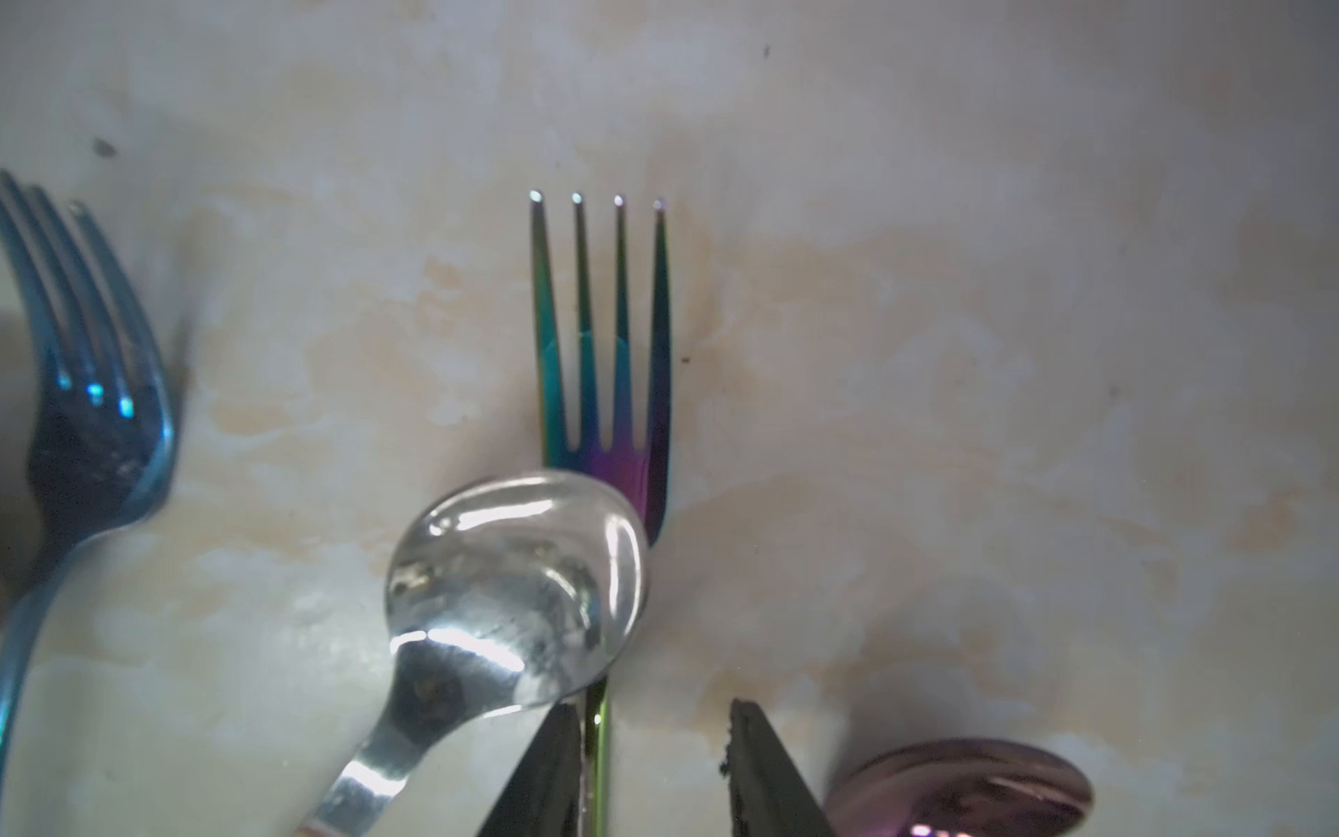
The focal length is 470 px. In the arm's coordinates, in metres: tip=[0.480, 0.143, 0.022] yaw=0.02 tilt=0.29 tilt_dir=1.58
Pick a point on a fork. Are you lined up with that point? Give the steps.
Fork: pixel (623, 391)
Spot straight below the gripper: (665, 691)
Offset right in the image ≈ -0.009 m
Offset up in the image ≈ 0.058 m
Image right, in the arm's axes = (cos(yaw), sin(yaw)) = (cos(0.02), sin(0.02)) = (1.000, 0.020)
Image up, in the arm's axes = (-sin(yaw), cos(yaw)) = (-0.020, 1.000)
Move = offset right × image right + offset up × image up = -0.009 × (1.000, 0.020) + 0.058 × (-0.020, 1.000) = (-0.010, 0.058) m
Target = tip + move = (0.480, 0.143) + (-0.010, 0.058) = (0.470, 0.201) m
Distance to move = √((-0.010)² + 0.058²) = 0.059 m
Lined up (within 0.02 m)? 0.059 ≥ 0.02, so no
